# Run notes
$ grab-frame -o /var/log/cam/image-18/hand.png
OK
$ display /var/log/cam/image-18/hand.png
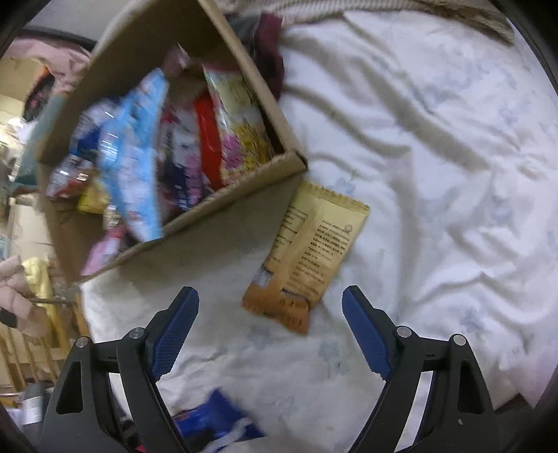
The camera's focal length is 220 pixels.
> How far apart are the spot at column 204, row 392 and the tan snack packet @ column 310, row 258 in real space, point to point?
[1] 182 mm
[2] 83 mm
1
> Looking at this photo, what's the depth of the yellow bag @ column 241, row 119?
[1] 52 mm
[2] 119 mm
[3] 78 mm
2
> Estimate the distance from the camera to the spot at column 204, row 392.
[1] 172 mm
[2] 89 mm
1
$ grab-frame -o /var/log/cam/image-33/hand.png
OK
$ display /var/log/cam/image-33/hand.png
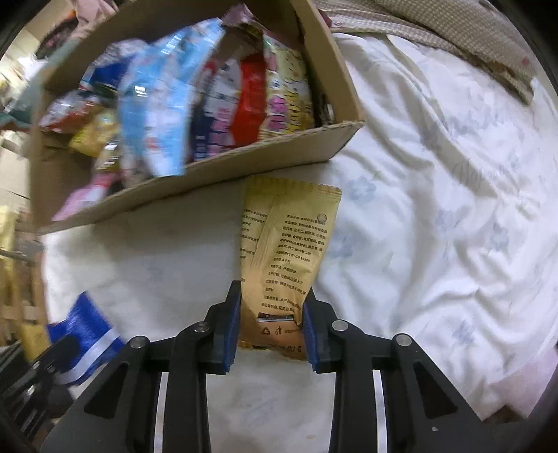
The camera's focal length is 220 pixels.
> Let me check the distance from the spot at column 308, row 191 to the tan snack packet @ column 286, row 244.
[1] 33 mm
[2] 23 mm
1
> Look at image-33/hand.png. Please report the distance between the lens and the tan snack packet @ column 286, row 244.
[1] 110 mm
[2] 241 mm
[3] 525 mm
1
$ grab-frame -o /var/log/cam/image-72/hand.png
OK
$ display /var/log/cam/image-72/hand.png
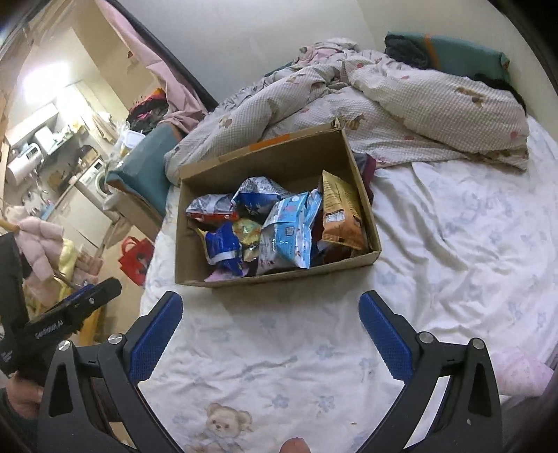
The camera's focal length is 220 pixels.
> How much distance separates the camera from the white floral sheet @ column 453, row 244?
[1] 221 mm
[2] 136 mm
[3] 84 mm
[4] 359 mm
1
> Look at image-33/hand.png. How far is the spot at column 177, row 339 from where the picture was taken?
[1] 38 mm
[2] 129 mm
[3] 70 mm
3
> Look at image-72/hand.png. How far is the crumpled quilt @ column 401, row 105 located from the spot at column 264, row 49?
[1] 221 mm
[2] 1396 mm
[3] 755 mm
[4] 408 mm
2
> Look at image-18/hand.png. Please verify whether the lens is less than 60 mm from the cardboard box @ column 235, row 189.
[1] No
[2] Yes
1
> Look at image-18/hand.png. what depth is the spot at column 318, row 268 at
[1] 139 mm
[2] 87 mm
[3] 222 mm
1
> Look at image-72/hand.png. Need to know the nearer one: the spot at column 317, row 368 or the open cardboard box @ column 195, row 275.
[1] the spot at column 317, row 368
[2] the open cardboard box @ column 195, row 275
1
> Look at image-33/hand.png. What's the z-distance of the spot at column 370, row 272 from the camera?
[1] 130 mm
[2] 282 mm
1
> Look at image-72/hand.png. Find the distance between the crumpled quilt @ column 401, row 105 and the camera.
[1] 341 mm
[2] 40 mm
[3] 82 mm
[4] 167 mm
1
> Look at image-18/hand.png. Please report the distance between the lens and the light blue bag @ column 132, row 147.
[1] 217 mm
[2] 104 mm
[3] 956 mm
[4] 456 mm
2
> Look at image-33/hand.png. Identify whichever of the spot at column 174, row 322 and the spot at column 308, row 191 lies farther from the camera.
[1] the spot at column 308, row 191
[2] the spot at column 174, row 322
2
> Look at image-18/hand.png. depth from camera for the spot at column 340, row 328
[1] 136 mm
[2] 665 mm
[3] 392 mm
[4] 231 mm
1
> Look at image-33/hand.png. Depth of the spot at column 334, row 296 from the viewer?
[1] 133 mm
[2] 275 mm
1
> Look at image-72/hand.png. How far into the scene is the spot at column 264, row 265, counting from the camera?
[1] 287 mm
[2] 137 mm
1
